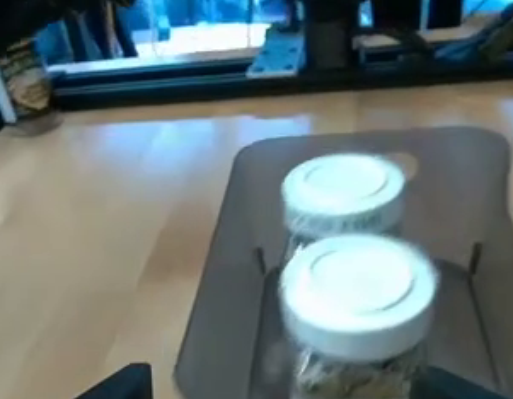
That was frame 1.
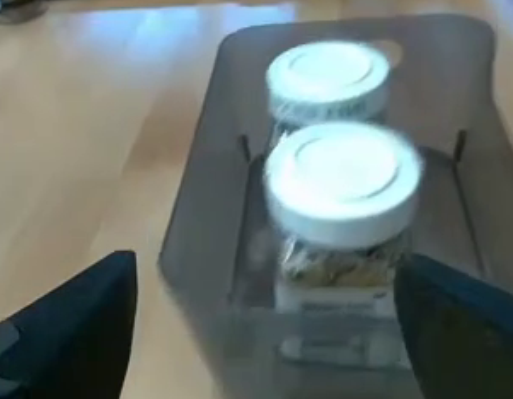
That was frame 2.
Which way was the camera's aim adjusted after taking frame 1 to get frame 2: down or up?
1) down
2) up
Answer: 1
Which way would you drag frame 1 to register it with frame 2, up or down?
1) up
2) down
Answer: 1
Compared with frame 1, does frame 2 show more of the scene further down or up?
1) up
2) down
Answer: 2
